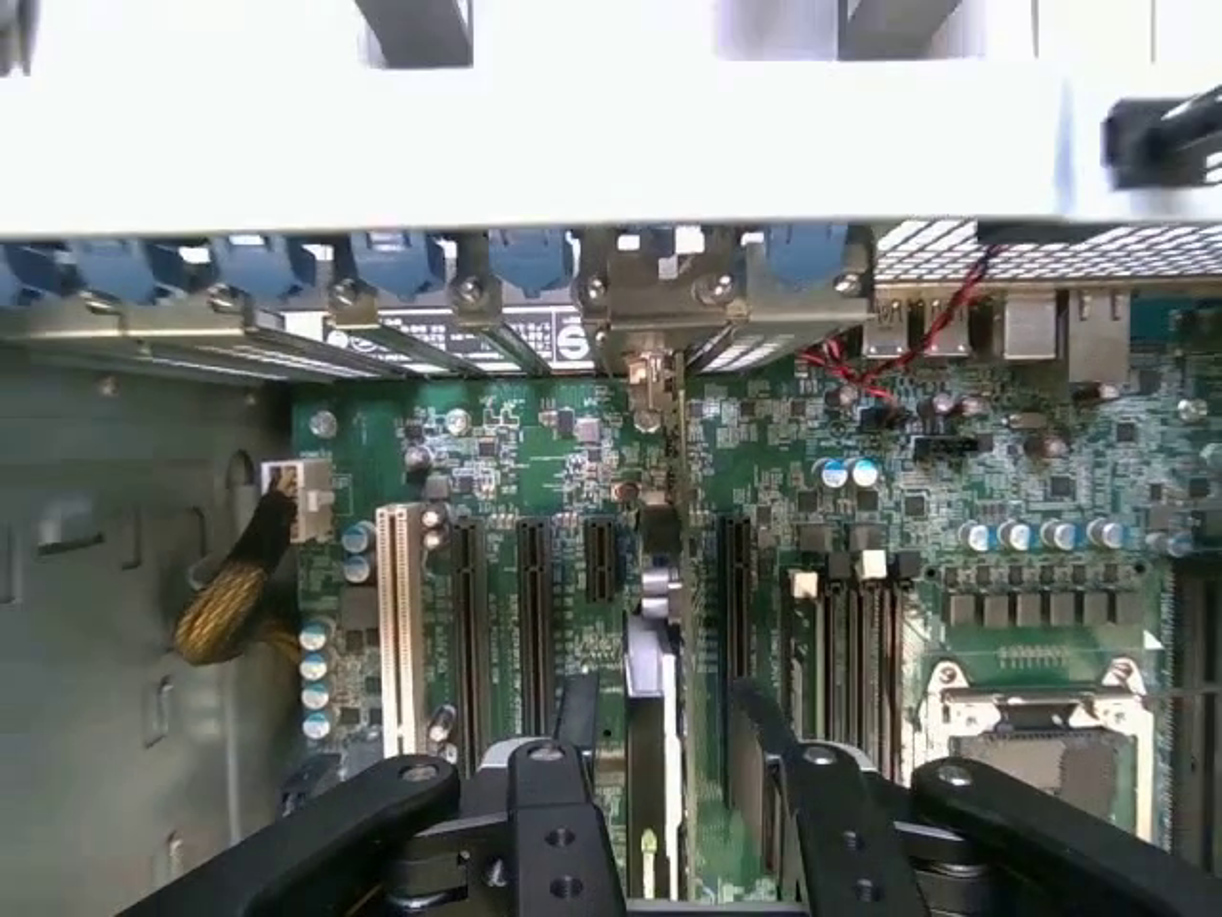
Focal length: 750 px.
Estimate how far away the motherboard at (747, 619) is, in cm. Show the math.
Actual size: about 27.3 cm
Edge pixels: (302, 667), (1173, 575)
Size in the image = sqrt((1173 - 302)^2 + (667 - 575)^2) = 876 px
Distance from the camera = focal length * actual size / size in the image = 750 * 27.3 / 876 = 23.4 cm
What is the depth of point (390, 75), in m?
0.078
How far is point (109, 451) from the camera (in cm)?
16.0
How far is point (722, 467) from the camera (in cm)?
23.3
